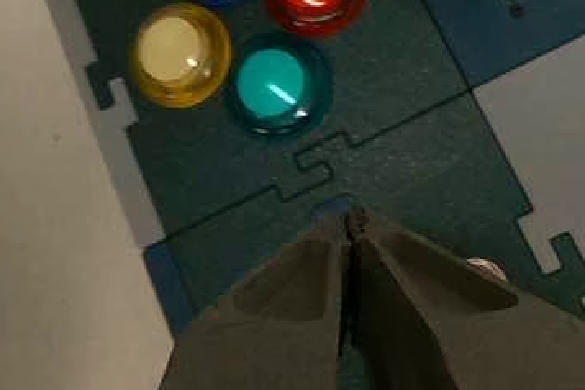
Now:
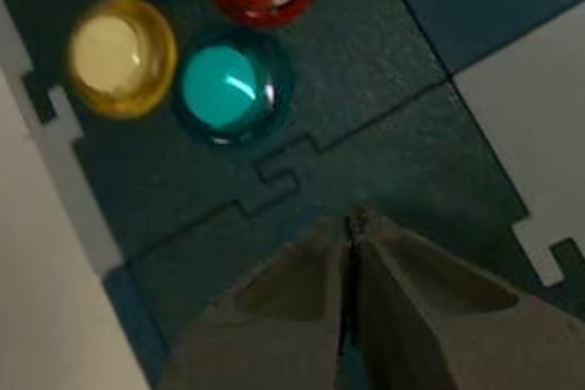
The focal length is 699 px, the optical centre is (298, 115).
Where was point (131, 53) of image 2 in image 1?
[191, 51]
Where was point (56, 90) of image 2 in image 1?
[116, 80]
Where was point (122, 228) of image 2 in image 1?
[166, 206]
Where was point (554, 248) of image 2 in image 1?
[553, 240]
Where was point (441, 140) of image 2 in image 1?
[460, 142]
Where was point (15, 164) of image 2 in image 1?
[43, 163]
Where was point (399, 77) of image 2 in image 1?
[426, 87]
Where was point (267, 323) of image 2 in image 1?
on the gripper
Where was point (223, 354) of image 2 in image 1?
on the gripper
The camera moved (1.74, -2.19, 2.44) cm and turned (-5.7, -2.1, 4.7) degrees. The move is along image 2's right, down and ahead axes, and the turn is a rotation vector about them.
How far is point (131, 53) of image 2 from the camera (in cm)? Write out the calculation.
Same point in image 1: (191, 51)
Lens distortion: small
Corrected for the turn = (191, 51) rotated by (5.7, 2.1, -4.7) degrees = (208, -11)
Disparity in x = 208 - 131 = 77 px
Pixels from centre = 208 - 298 = -90 px
Depth = (focal length · move right - pixels from centre · move ahead) / disparity = (699 · 1.74 - (-90) · 2.44) / 77 = (1216.26 - (-219.6)) / 77 = 1435.86 / 77 = 18.6 cm
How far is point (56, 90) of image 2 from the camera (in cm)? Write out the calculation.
Same point in image 1: (116, 80)
Lens distortion: small
Corrected for the turn = (116, 80) rotated by (5.7, 2.1, -4.7) degrees = (137, 24)
Disparity in x = 137 - 56 = 81 px
Pixels from centre = 137 - 298 = -161 px
Depth = (focal length · move right - pixels from centre · move ahead) / disparity = (699 · 1.74 - (-161) · 2.44) / 81 = (1216.26 - (-392.84)) / 81 = 1609.1 / 81 = 19.9 cm
